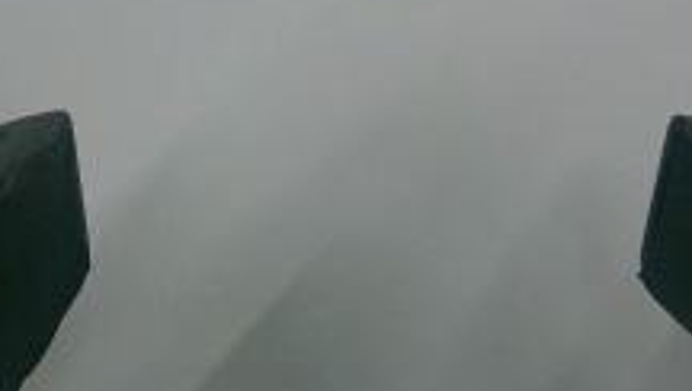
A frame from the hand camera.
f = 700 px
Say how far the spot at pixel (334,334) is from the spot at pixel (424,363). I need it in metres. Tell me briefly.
They're about 0.016 meters apart.

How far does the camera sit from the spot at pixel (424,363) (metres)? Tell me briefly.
The camera is 0.119 meters from the spot at pixel (424,363).

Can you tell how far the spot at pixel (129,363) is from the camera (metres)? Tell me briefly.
It's roughly 0.123 meters from the lens.

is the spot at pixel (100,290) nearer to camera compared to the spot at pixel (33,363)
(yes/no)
no

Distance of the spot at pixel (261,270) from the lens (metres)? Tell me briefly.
The spot at pixel (261,270) sits about 0.129 meters away.

